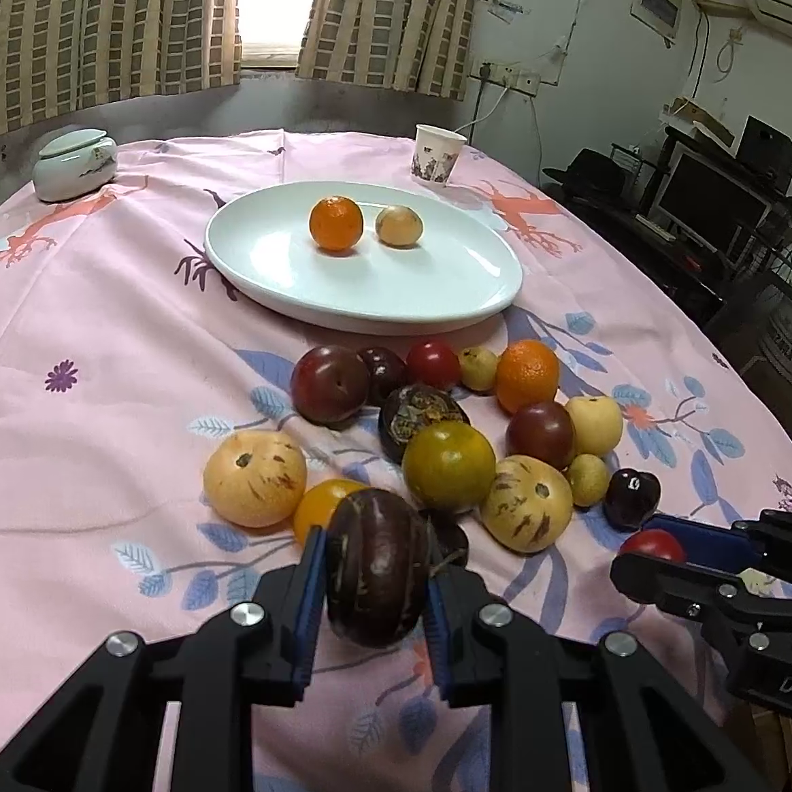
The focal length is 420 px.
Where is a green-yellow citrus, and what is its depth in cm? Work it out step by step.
Position in the image: (450, 465)
Endpoints: (405, 449), (491, 483)
Size in the image = √((491 - 405)² + (483 - 449)²) = 92 px
Actual size ≈ 3.8 cm
Depth = focal length × actual size / size in the image = 420 × 3.8 / 92 = 17.3 cm
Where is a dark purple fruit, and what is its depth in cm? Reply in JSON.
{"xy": [378, 569], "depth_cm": 9.0}
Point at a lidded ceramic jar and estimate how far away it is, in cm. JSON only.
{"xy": [74, 165], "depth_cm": 37.4}
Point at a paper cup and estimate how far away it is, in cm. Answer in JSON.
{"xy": [438, 156], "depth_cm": 47.3}
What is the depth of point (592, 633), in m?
0.150
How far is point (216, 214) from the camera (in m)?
0.295
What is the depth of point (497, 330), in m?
0.302
